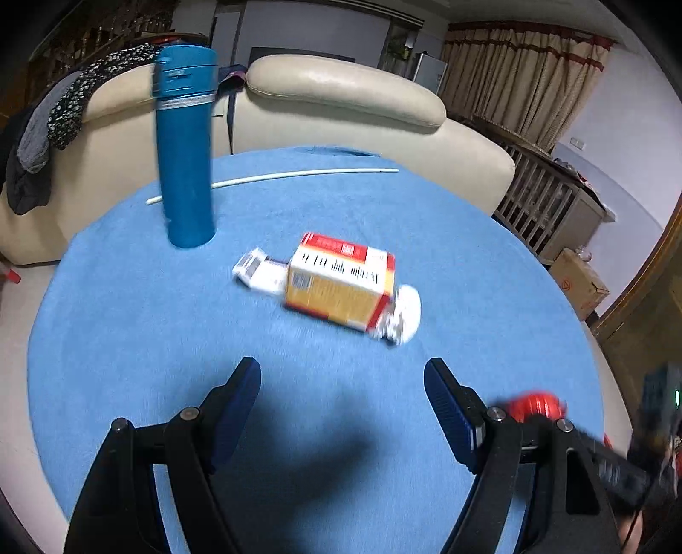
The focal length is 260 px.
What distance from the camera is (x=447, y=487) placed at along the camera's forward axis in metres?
0.152

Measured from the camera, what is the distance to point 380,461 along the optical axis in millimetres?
163

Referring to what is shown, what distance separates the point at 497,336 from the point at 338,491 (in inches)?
9.97

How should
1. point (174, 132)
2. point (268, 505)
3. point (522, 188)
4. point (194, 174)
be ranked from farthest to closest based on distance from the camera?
point (522, 188) > point (194, 174) > point (174, 132) > point (268, 505)

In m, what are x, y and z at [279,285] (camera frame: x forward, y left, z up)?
(0.239, 0.056, 0.006)

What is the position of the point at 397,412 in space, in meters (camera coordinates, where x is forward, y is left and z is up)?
(0.195, -0.047, -0.098)

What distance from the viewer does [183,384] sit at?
16.9 cm

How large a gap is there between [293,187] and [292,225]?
121 millimetres

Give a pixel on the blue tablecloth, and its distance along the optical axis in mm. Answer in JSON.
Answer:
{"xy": [128, 324], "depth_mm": 185}

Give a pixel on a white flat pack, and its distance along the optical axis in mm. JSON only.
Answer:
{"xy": [260, 269], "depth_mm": 244}

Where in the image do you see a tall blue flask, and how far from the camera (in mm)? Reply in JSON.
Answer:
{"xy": [186, 149], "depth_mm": 194}

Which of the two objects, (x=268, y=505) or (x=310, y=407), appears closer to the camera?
(x=268, y=505)

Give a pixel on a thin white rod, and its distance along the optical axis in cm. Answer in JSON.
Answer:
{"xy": [273, 176], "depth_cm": 43.2}

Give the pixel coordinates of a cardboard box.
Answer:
(578, 284)

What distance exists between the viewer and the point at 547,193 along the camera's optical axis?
1.367m

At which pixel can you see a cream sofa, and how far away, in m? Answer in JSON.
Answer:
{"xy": [341, 98], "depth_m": 0.487}

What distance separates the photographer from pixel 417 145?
2.021 ft

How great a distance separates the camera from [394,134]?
591 millimetres

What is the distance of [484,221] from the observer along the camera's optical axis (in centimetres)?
53.6

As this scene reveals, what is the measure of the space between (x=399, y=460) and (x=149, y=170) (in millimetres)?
812

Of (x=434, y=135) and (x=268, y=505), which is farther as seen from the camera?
(x=434, y=135)

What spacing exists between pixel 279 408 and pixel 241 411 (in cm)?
10.0

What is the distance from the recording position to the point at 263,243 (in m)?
0.302
